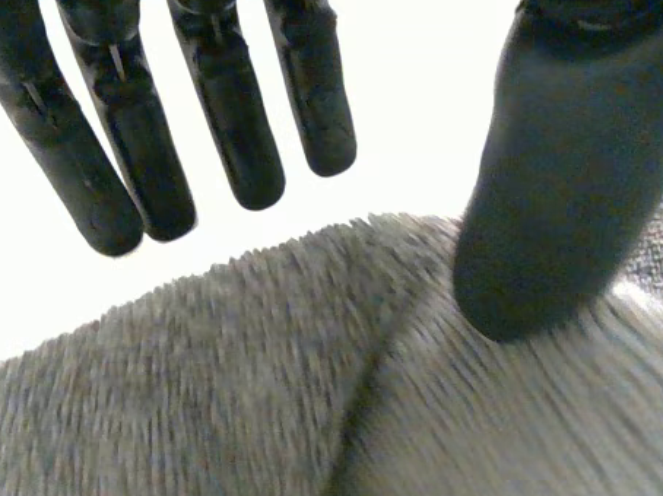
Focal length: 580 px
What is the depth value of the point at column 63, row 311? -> About 66.8 centimetres.
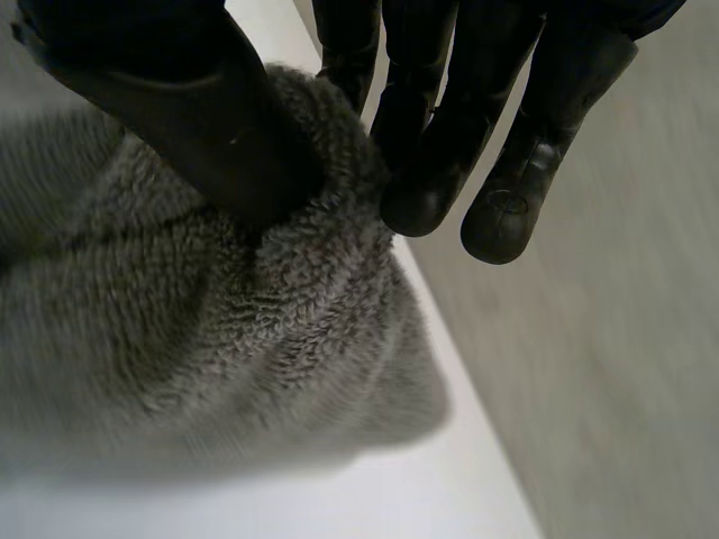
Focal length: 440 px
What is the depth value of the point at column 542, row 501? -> About 57.6 centimetres.
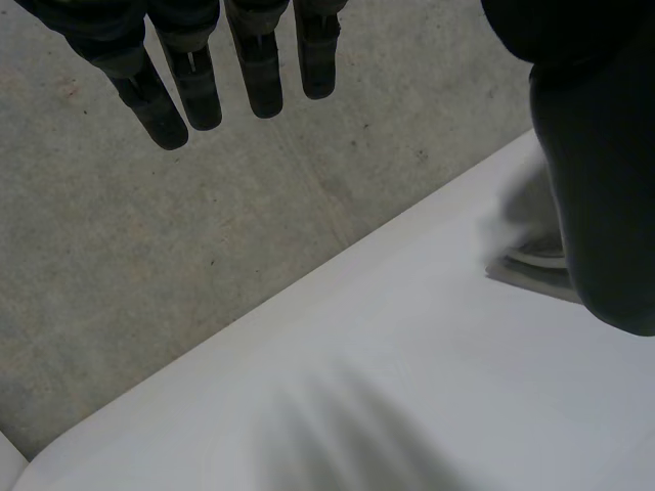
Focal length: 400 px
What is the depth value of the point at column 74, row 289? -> About 57.3 centimetres.
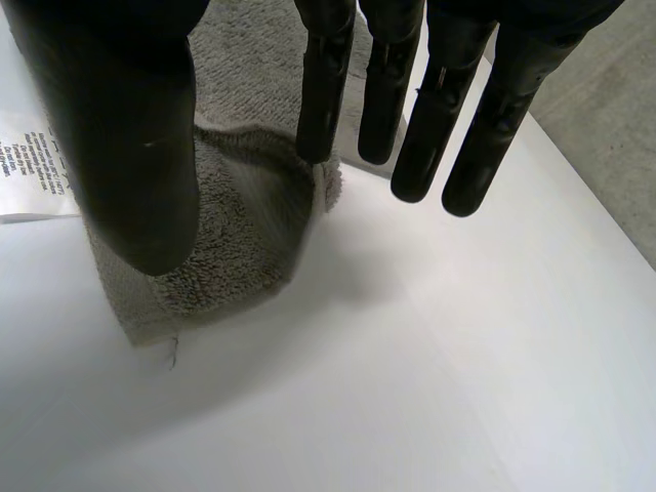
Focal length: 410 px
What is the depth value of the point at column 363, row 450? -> About 17.0 centimetres.
